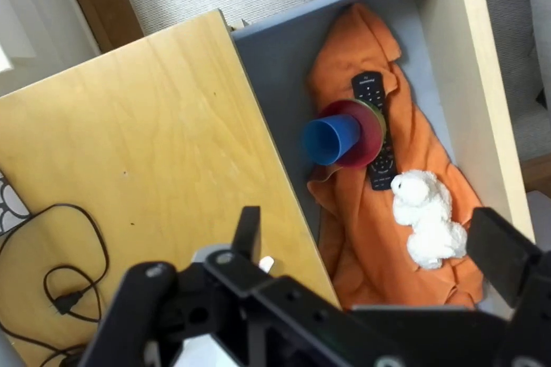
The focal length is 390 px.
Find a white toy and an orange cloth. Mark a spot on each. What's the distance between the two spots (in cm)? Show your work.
White toy: pixel (421, 202), depth ≈ 65.6 cm
Orange cloth: pixel (377, 276), depth ≈ 78.7 cm
Difference across the image ≈ 16.7 cm
Depth difference = 78.7 - 65.6 = 13.1 cm
Total distance = √(difference across the image² + depth difference²) = √(16.7² + 13.1²) = 21.2 cm
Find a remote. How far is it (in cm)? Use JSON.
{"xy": [368, 81], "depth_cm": 65.0}
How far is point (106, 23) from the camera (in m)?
1.174
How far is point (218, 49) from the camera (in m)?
0.456
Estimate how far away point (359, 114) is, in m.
0.644
